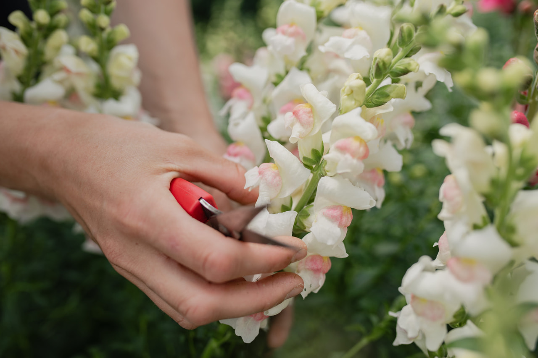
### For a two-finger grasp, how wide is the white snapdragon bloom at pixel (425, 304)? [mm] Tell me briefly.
31 millimetres or so.

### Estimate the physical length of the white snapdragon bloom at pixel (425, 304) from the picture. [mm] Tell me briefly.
Roughly 50 millimetres.

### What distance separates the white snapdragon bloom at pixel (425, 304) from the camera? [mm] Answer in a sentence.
I'd estimate 307 millimetres.

